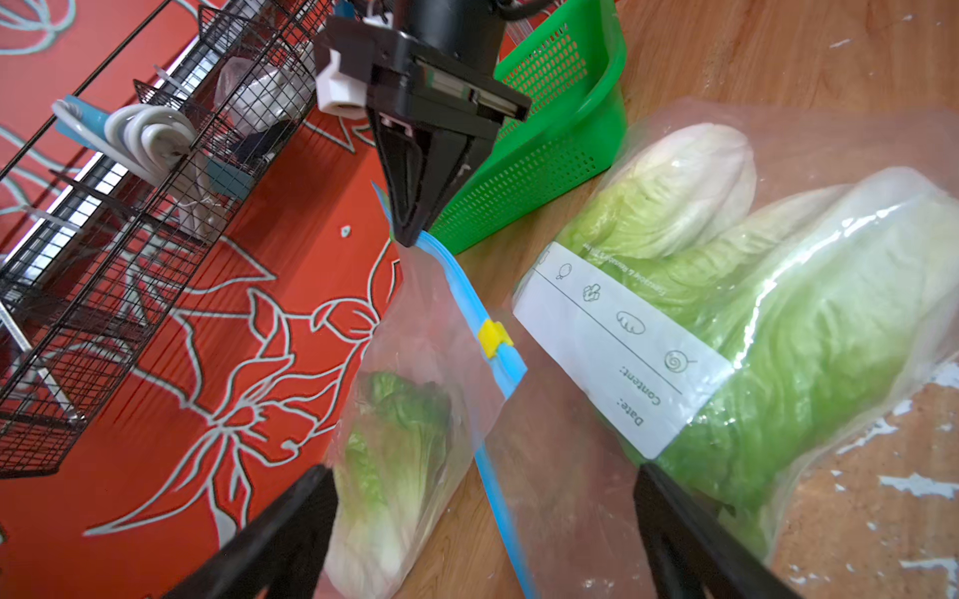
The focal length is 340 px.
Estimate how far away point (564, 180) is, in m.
0.40
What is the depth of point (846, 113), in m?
0.24
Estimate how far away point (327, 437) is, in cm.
57.2
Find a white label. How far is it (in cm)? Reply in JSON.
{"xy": [617, 343], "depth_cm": 16.6}
